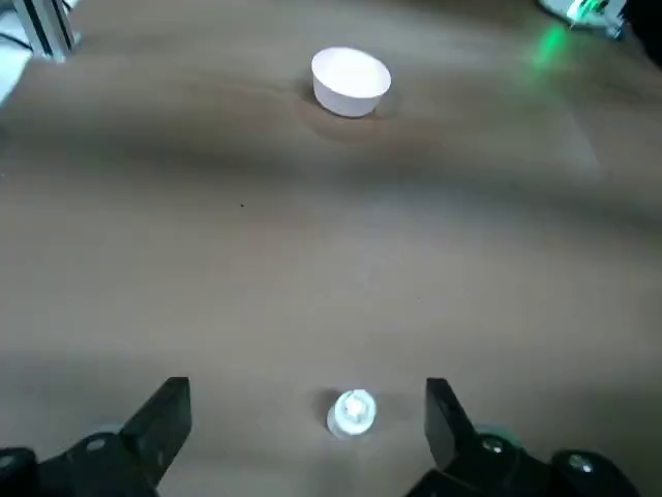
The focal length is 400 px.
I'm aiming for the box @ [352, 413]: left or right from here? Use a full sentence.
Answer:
To grasp the box @ [352, 413], the jaws have to slide right.
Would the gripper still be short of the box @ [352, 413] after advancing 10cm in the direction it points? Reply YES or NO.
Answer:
YES
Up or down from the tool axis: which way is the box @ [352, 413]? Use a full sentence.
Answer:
For pointing at the box @ [352, 413], the required vertical shift in the tool frame is down.
